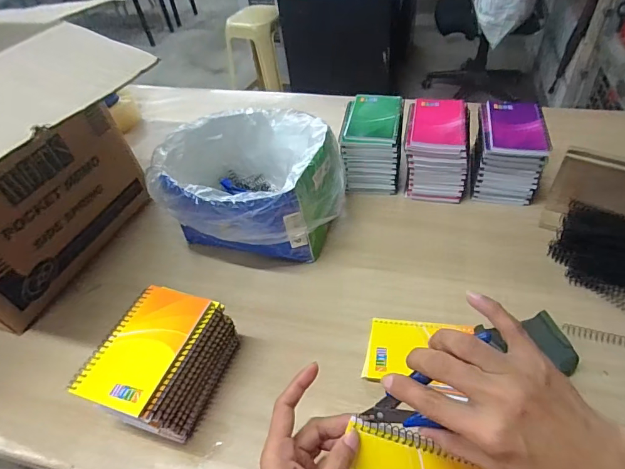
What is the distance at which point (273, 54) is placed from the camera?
8.374 feet

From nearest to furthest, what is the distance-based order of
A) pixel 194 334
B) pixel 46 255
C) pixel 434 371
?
pixel 434 371 → pixel 194 334 → pixel 46 255

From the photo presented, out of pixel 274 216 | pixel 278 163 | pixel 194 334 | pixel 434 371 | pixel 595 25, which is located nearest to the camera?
pixel 434 371

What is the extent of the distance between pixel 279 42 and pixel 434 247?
232.4 cm

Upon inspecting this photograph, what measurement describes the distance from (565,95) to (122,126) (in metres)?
2.197

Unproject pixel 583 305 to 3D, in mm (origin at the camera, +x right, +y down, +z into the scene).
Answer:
(354, 93, 495)

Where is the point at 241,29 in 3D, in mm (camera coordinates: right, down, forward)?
(-425, -1252, 2456)

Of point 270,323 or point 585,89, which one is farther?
point 585,89

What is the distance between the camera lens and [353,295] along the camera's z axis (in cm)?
56.3

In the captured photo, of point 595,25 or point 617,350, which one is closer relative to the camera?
point 617,350

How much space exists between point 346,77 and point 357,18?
14.57 inches

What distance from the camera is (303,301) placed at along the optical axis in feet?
1.843

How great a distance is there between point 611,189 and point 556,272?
0.152 m

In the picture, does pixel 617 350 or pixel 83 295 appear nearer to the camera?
pixel 617 350

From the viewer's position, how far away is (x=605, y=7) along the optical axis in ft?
5.444

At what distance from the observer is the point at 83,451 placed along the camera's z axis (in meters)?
0.455

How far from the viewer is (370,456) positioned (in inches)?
12.86

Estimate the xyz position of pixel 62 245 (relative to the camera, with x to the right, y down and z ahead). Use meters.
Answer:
(-0.360, 0.016, 0.602)

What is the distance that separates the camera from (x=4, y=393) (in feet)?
1.742

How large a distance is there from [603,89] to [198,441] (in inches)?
79.50

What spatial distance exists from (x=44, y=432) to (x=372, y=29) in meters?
2.585

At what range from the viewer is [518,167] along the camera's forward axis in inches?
23.56

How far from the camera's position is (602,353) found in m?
0.446
